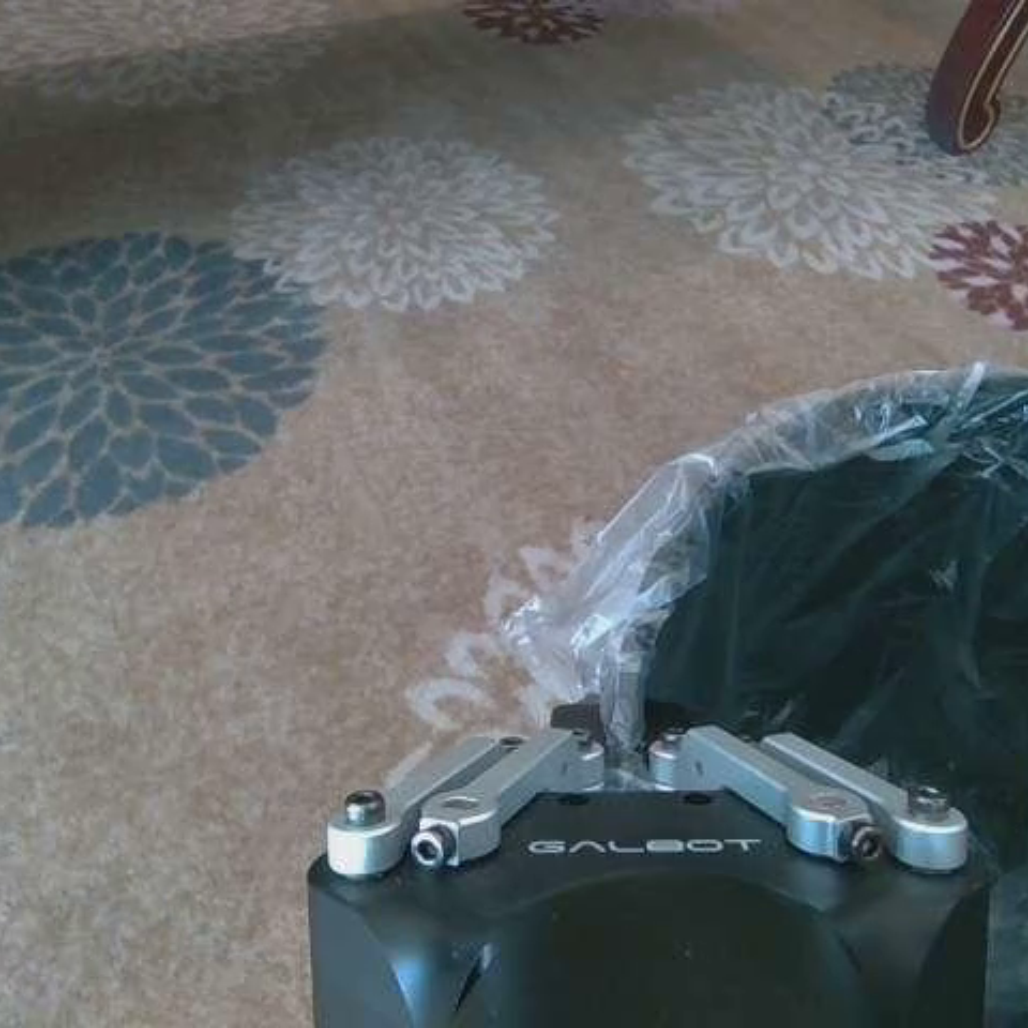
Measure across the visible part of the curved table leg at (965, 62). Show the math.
True size ≈ 7.7 cm
Edge pixels: (943, 53), (1002, 78)
Size in pixels = √((1002 − 943)² + (78 − 53)²) = 64 px
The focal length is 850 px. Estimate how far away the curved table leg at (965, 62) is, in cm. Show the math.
Distance = focal length × true size / size in pixels = 850 × 7.7 / 64 = 102.3 cm
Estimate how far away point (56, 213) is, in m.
0.851
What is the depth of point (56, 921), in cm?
45.3
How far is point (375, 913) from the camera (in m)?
0.122
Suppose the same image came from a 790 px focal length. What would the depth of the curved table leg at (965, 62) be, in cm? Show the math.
Distance = focal length × true size / size in pixels = 790 × 7.7 / 64 = 95.0 cm
